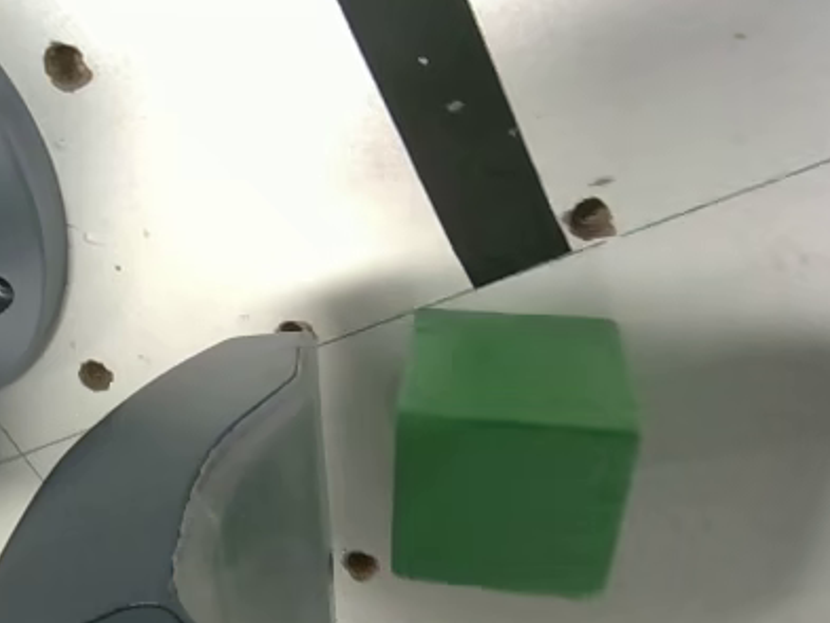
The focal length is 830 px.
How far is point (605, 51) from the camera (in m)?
0.138
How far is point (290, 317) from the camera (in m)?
0.178
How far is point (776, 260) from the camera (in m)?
0.151
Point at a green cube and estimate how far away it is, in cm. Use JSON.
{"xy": [514, 452], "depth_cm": 13.8}
